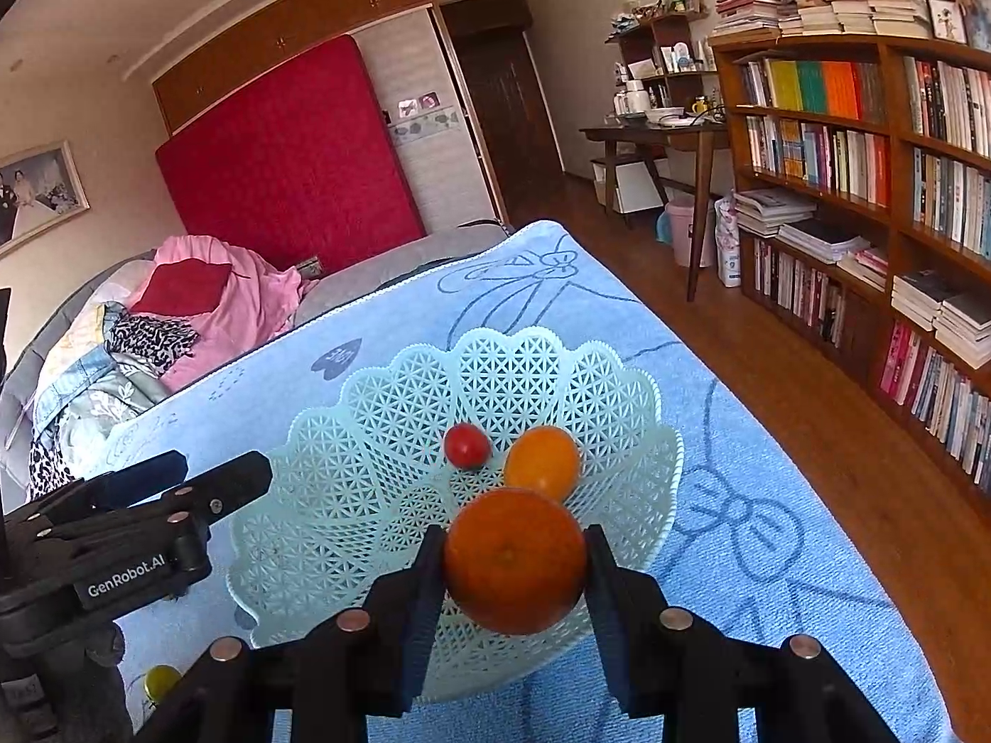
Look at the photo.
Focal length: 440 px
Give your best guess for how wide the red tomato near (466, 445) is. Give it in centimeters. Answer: Edge to edge, the red tomato near (466, 445) spans 2.6 centimeters.
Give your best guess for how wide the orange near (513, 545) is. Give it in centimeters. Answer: Edge to edge, the orange near (513, 545) spans 3.5 centimeters.
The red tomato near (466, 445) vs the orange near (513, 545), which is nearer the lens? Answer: Of the red tomato near (466, 445) and the orange near (513, 545), the lower depth value goes to the orange.
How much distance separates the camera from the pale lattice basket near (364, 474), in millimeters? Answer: The depth of the pale lattice basket near (364, 474) is 257 millimeters.
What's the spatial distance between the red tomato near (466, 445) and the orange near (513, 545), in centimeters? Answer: The direct distance between the red tomato near (466, 445) and the orange near (513, 545) works out to 14.3 centimeters.
